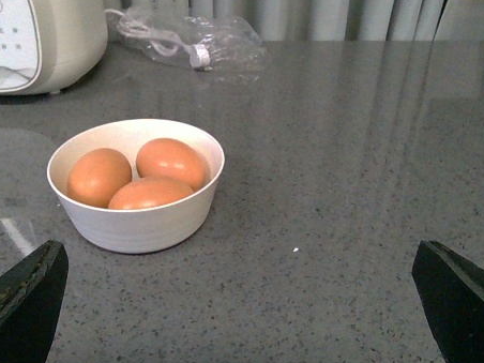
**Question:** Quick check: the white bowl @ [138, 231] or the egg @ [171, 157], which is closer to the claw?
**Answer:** white bowl

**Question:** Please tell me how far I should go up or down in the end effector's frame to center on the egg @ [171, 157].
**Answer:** 3.1 inches down

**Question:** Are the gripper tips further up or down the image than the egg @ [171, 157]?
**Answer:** down

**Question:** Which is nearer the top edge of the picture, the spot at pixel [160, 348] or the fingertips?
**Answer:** the fingertips

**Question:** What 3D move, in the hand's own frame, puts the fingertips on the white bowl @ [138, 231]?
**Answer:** 1.7 inches to the left, 3.6 inches down and 4.6 inches forward

